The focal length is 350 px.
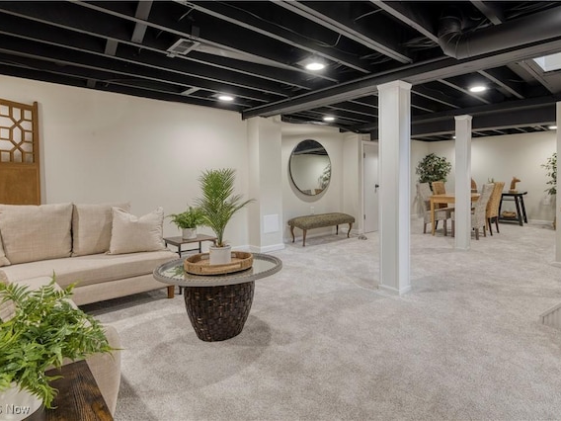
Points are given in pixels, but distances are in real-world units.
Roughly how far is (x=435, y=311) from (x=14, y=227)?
374 cm

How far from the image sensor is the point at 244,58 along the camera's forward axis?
11.3 feet

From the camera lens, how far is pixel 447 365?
2.18 meters

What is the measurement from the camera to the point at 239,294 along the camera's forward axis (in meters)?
2.52

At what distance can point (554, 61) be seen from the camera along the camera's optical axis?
3469 mm

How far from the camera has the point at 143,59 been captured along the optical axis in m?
3.37

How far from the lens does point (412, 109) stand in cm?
595

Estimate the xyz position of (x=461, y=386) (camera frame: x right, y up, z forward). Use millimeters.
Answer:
(1016, -987, 1953)

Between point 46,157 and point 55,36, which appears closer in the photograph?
point 55,36

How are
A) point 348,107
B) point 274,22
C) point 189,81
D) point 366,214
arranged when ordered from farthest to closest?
point 366,214, point 348,107, point 189,81, point 274,22

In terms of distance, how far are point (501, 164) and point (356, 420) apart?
363 inches

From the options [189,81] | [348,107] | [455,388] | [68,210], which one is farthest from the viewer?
[348,107]

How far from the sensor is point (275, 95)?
4773mm

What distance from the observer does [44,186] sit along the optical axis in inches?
158

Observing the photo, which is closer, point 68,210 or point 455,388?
point 455,388

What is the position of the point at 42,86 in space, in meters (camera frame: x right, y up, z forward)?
(-2.61, 1.36, 3.97)

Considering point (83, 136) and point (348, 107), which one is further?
point (348, 107)

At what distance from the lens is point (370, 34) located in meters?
2.78

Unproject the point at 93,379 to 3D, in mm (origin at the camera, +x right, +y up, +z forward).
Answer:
(-568, -515, 1093)

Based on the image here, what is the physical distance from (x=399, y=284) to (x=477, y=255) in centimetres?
241

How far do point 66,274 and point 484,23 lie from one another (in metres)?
3.88

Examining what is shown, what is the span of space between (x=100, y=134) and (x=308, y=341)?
3549 mm

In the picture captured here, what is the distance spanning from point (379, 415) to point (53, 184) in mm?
4064
